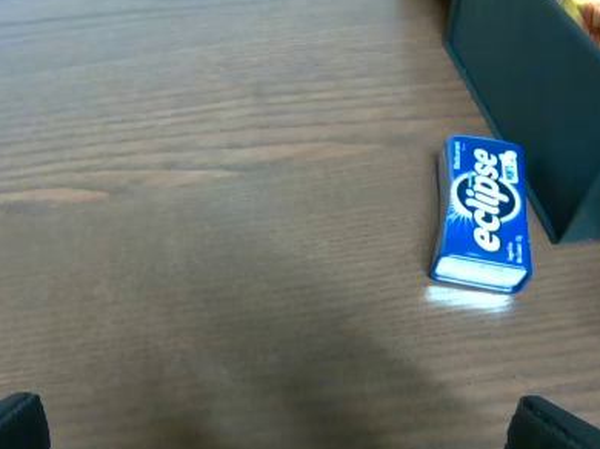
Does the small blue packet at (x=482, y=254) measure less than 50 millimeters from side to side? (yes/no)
yes
